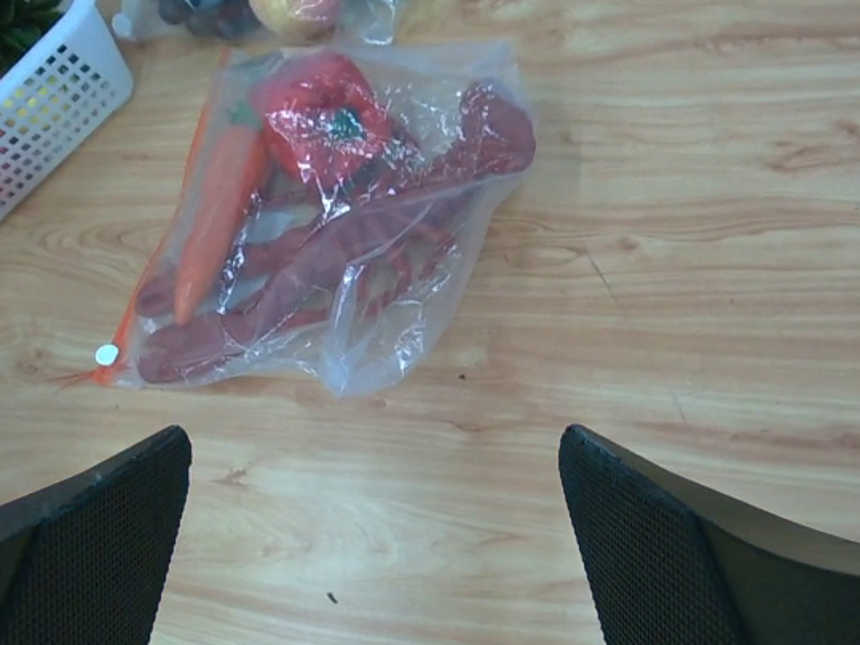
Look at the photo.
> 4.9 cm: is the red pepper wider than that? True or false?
True
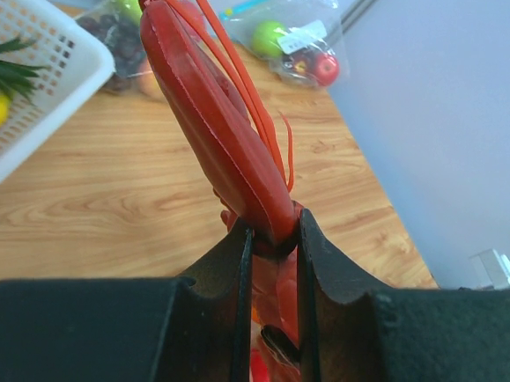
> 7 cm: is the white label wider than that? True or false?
False
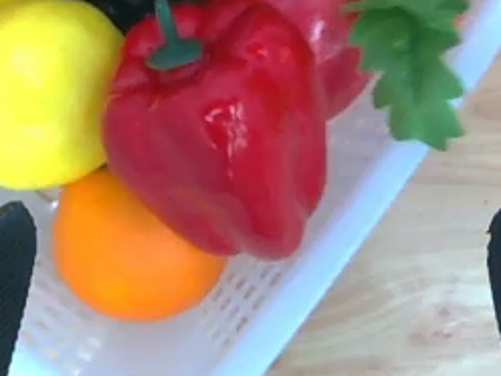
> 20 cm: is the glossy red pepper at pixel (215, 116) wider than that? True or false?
False
